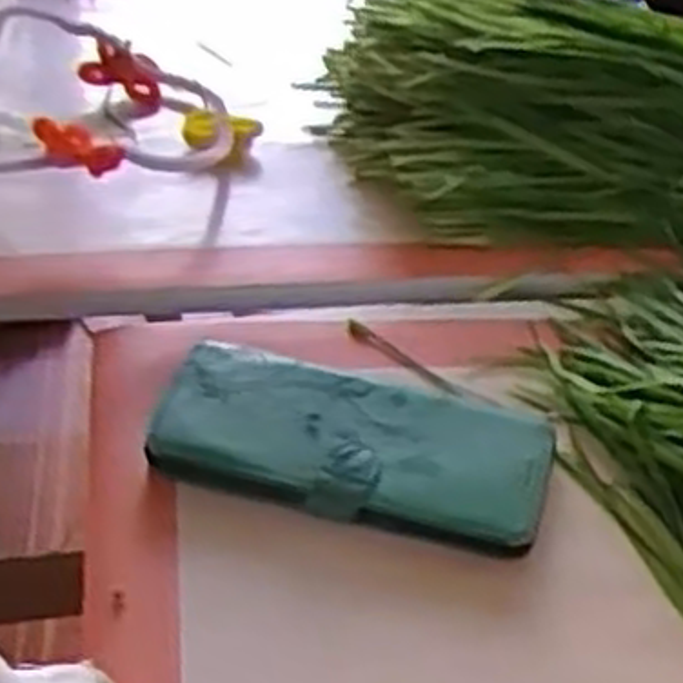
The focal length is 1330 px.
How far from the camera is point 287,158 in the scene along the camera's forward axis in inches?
29.50

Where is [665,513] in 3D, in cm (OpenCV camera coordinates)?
(13.8, 7.3, 55.6)

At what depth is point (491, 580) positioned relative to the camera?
1.734 feet

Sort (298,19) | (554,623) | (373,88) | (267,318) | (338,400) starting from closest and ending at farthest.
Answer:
1. (554,623)
2. (338,400)
3. (267,318)
4. (373,88)
5. (298,19)

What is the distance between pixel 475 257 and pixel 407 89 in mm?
103

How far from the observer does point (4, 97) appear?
2.465ft

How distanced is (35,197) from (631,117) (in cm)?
31.6

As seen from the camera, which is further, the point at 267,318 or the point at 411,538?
the point at 267,318

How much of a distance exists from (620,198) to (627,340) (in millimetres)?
107

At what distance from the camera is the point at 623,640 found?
49.9cm

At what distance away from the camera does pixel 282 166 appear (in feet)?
2.437

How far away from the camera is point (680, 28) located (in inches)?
29.69

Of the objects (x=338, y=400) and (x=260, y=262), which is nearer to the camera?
(x=338, y=400)

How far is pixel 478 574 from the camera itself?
531 mm

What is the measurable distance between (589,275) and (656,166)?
0.078 metres

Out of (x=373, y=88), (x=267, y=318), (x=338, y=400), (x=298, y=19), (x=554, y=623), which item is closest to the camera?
(x=554, y=623)

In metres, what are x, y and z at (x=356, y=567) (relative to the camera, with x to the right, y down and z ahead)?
(0.006, 0.091, 0.535)

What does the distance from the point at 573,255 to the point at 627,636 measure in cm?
25.6

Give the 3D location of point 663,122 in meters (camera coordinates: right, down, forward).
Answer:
(0.177, -0.120, 0.728)

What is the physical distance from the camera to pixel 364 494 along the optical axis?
0.533 metres

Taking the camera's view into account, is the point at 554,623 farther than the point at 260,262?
No

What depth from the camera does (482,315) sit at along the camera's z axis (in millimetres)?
654

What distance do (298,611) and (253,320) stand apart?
157mm
